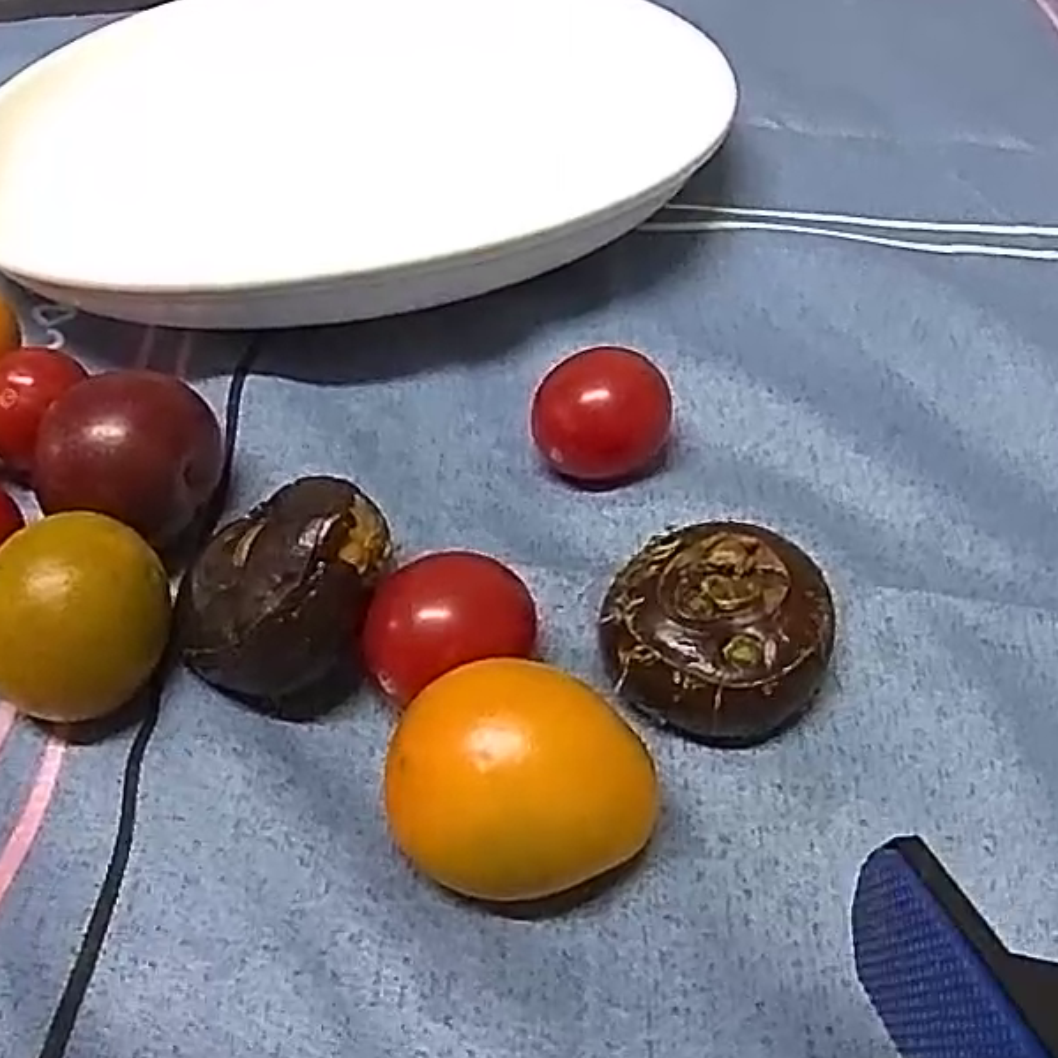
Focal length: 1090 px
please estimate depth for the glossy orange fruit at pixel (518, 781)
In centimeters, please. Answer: 15.1 centimeters
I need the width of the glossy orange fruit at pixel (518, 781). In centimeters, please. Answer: 3.8 centimeters
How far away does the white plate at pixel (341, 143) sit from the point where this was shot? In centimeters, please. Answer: 35.1 centimeters
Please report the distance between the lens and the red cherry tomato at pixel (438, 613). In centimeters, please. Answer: 18.1 centimeters
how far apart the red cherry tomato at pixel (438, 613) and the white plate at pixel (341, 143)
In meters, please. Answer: 0.227 meters
